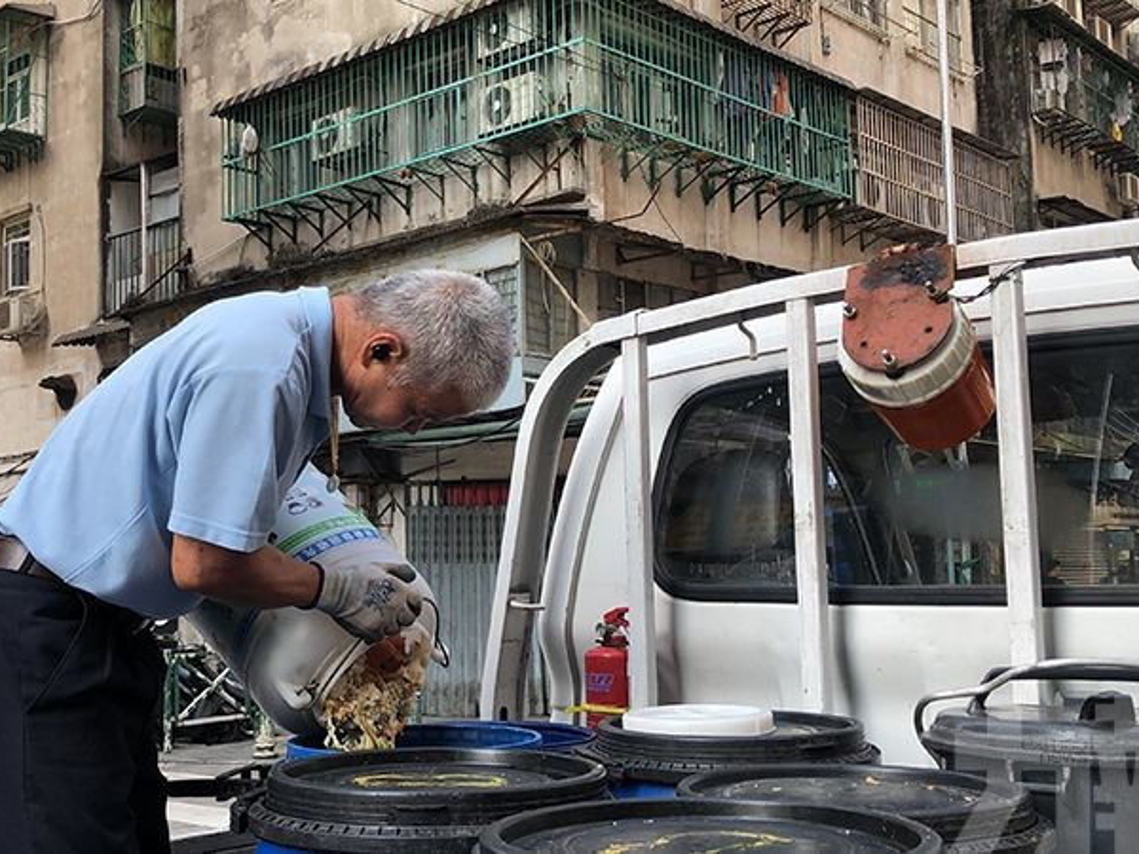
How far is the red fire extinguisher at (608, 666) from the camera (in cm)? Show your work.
Edge pixels: (605, 611), (605, 718)
Physical size ≈ 22.1 cm
Apparent size = 718 - 611 = 107 px
Focal length ≈ 1340 px
Depth = focal length * physical size / apparent size = 1340 * 22.1 / 107 = 276.8 cm
